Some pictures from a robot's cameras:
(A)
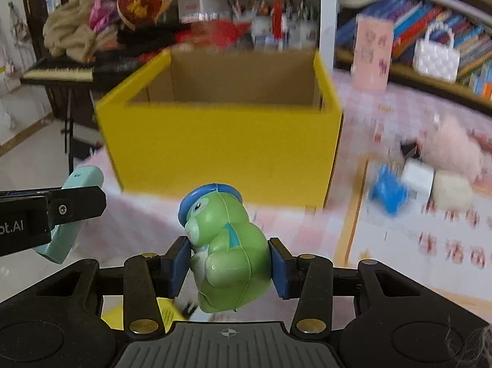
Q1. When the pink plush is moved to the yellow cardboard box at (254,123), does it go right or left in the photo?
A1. Left

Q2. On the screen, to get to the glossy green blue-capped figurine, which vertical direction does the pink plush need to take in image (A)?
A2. Down

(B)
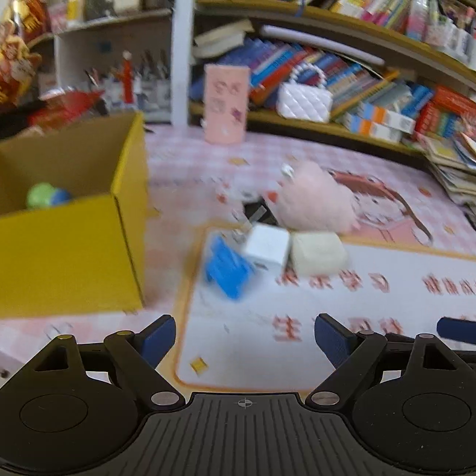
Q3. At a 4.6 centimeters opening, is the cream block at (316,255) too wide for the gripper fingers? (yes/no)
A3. Yes

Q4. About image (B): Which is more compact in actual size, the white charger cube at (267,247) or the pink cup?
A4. The white charger cube

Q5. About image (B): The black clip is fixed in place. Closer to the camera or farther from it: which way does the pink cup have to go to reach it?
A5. Closer

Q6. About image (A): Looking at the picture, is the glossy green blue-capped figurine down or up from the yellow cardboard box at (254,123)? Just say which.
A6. Down

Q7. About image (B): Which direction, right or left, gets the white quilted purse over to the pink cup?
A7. Left

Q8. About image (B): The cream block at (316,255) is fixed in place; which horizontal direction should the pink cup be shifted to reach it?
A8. Right

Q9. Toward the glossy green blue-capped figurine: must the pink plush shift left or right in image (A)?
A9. Left

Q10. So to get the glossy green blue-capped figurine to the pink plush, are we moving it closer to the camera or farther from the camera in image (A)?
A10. Farther

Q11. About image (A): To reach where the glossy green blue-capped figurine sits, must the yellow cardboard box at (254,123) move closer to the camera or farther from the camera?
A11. Closer

